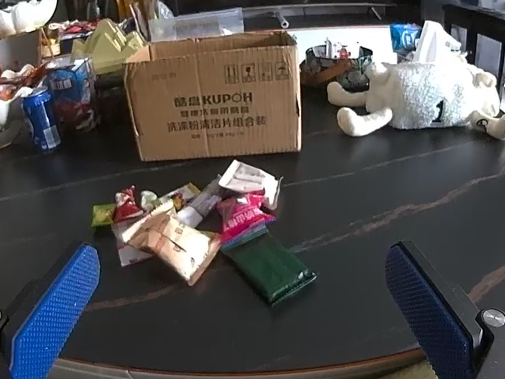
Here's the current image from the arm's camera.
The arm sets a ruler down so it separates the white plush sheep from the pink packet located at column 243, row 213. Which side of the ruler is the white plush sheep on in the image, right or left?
right
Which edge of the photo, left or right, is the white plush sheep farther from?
left
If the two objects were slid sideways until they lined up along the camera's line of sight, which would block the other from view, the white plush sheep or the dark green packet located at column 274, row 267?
the dark green packet
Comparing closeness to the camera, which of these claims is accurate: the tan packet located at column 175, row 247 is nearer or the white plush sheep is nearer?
the tan packet is nearer
